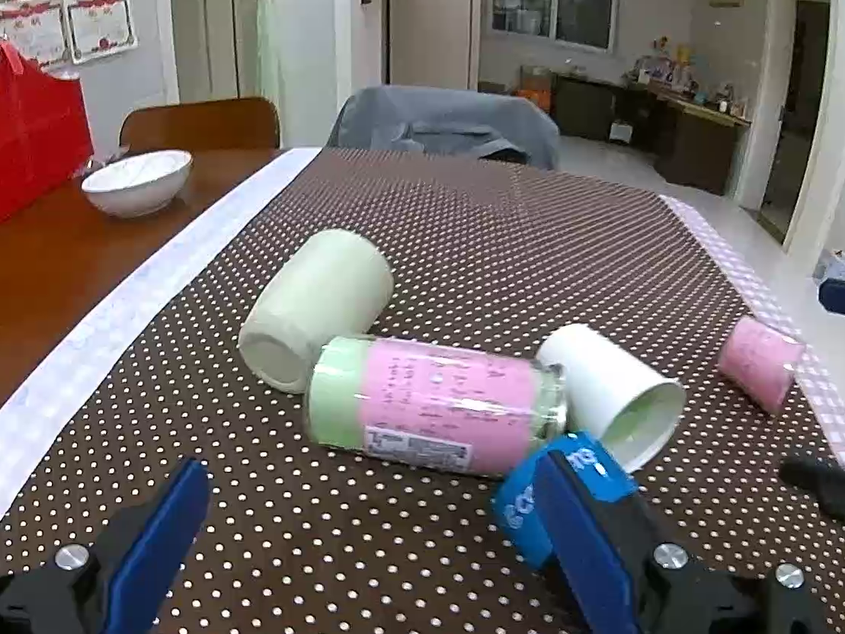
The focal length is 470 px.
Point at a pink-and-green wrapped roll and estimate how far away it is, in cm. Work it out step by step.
Location: (433, 408)
Edges: (308, 383), (562, 429)
Span in the image = √((562 - 308)² + (429 - 383)²) = 258 px
Physical span ≈ 13.2 cm
Depth = focal length × physical span / span in the image = 470 × 13.2 / 258 = 24.0 cm
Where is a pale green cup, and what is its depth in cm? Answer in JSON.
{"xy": [319, 305], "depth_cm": 29.4}
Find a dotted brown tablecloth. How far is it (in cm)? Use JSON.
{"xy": [365, 587], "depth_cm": 20.5}
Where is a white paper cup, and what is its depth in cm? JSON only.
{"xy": [612, 393], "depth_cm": 23.1}
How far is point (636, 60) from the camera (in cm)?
385.4
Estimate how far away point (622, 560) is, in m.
0.069
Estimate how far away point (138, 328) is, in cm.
37.1
